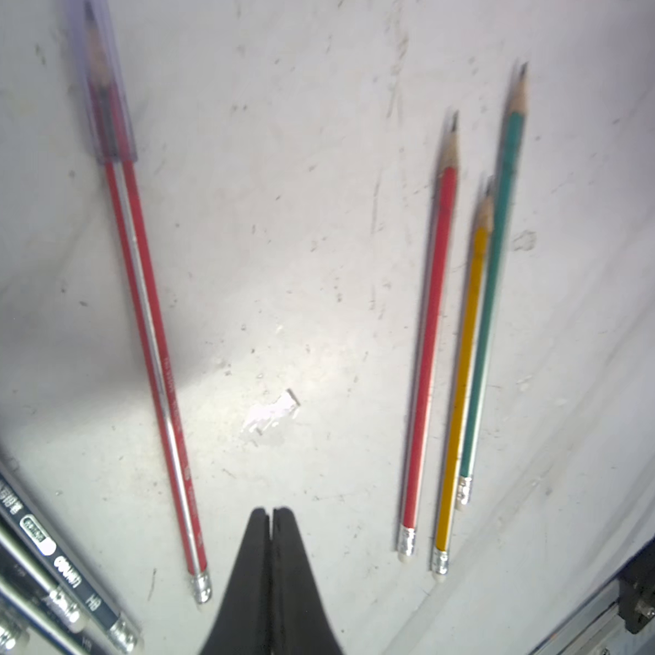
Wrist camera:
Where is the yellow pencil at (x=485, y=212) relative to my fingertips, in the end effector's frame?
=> Right 8.5 centimetres / up 5.6 centimetres / forward 9.2 centimetres.
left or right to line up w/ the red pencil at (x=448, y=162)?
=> Right.
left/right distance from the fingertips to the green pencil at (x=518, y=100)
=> Right 9.5 centimetres.
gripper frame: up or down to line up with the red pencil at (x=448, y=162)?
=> Up.
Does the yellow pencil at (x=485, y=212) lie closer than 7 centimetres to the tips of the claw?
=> No.
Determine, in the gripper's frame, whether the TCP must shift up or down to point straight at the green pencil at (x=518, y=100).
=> Up.
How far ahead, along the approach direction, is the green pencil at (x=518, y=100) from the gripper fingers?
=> Approx. 10.6 centimetres.
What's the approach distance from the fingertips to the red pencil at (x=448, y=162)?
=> Approx. 9.0 centimetres.
